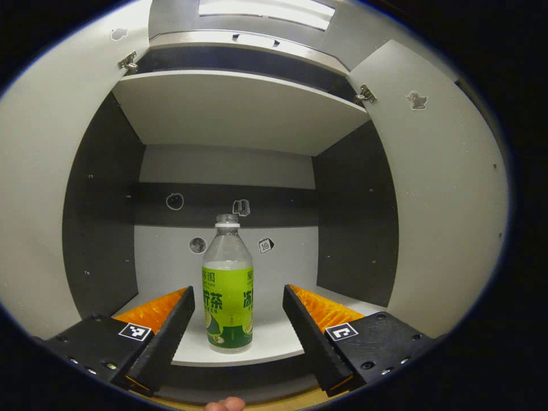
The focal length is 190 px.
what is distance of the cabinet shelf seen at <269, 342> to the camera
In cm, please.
19.0
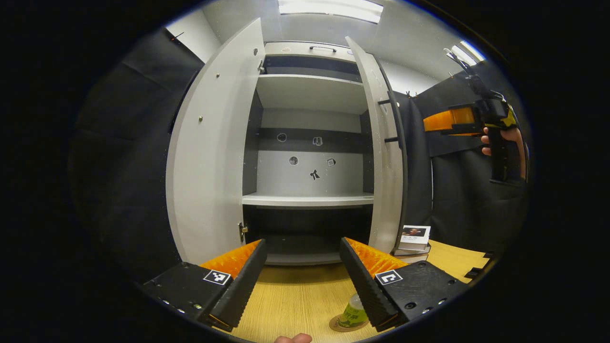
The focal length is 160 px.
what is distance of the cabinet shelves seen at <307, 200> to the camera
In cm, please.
38.2
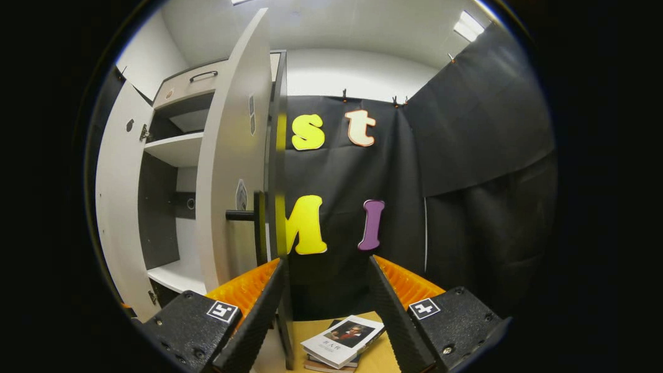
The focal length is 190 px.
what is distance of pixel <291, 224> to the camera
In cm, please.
77.4
